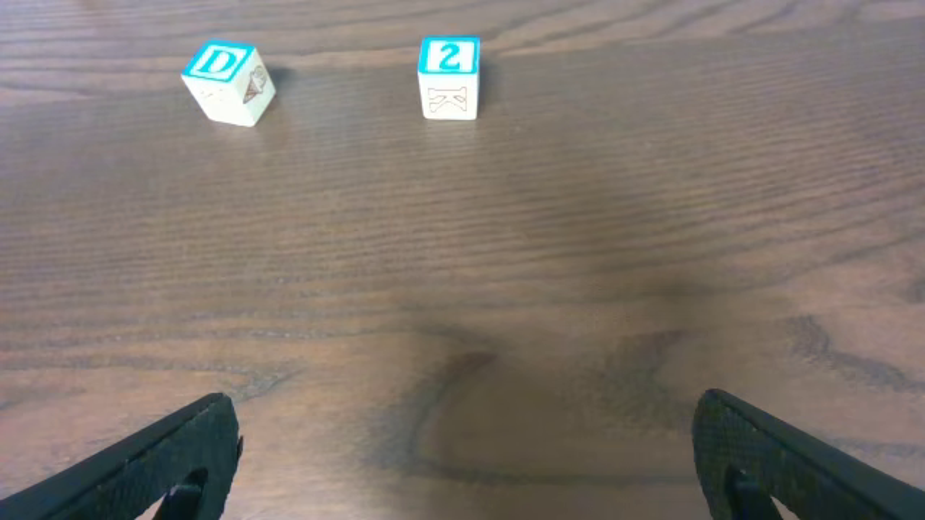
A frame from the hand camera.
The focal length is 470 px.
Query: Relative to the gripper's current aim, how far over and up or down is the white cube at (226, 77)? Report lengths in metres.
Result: left: 0.119 meters and up: 0.056 meters
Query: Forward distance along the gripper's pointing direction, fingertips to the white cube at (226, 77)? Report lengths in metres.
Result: 0.181 meters
